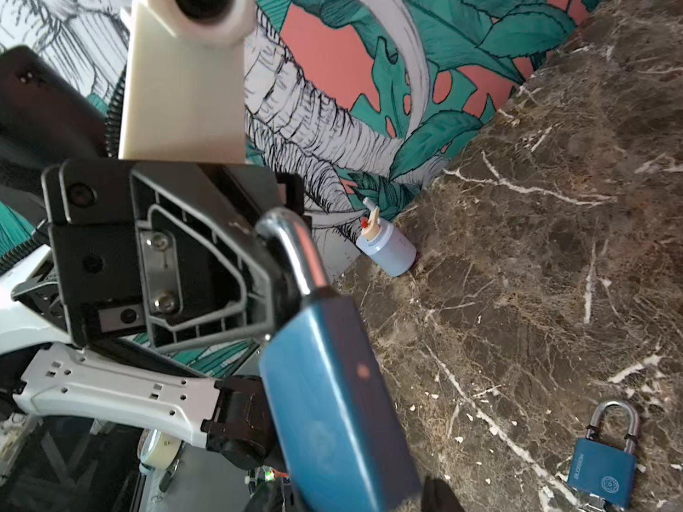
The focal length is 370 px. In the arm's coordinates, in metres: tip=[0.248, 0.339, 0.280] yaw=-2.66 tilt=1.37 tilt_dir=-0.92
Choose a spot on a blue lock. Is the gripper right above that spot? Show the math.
Blue lock: at (334, 403)
Spot straight below the gripper: (343, 499)
Offset right in the image ~ 0.022 m, after correcting for the viewing angle (in raw pixels, the point is left of the landing spot)
Offset up in the image ~ 0.003 m
Image right, in the arm's axes = (cos(yaw), sin(yaw)) = (cos(-2.66), sin(-2.66)) = (-0.886, -0.463)
Image up, in the arm's axes = (-sin(yaw), cos(yaw)) = (0.463, -0.886)
Move = offset right * image right + offset up * image up = 0.022 * (-0.886, -0.463) + 0.003 * (0.463, -0.886) = (-0.018, -0.013) m
Goal = tip + move = (0.248, 0.339) + (-0.018, -0.013) = (0.230, 0.326) m
Distance to move = sqrt((-0.018)**2 + (-0.013)**2) = 0.022 m
Lined up (within 0.02 m)? 0.022 >= 0.02, so no
